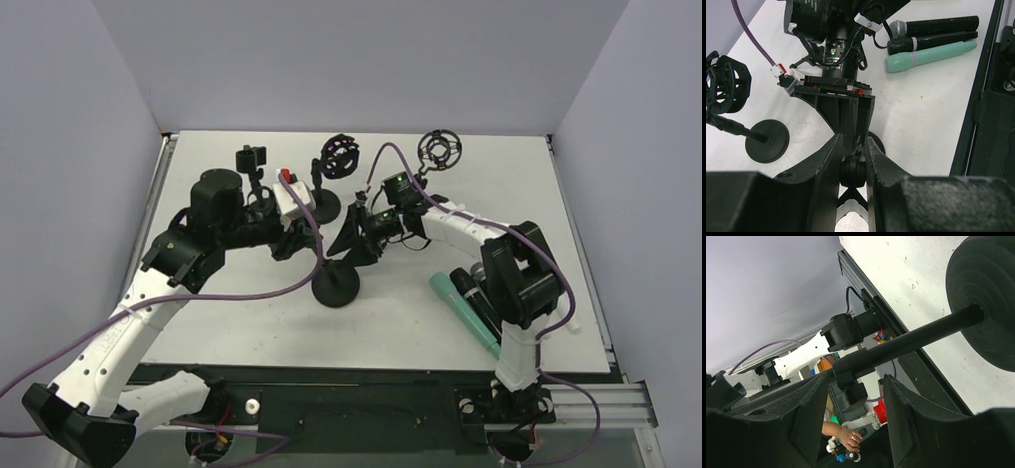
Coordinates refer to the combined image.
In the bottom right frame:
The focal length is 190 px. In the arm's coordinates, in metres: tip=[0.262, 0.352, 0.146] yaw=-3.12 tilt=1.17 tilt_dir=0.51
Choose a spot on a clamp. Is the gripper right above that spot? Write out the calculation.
Clamp: at (851, 369)
Going straight down, the gripper lands at: (855, 375)
Gap right in the picture ≈ -0.005 m
Gap up in the picture ≈ 0.000 m
Picture right, in the arm's axes = (cos(yaw), sin(yaw)) = (cos(-3.12), sin(-3.12)) = (-1.000, -0.022)
Picture up, in the arm's axes = (-sin(yaw), cos(yaw)) = (0.022, -1.000)
Move = gap right * picture right + gap up * picture up = -0.005 * (-1.000, -0.022) + 0.000 * (0.022, -1.000) = (0.005, 0.000) m
Target = tip + move = (0.262, 0.352) + (0.005, 0.000) = (0.267, 0.352) m
Length of the move = sqrt(0.005^2 + 0.000^2) = 0.005 m
Lined up (within 0.02 m)? 0.005 < 0.02, so yes
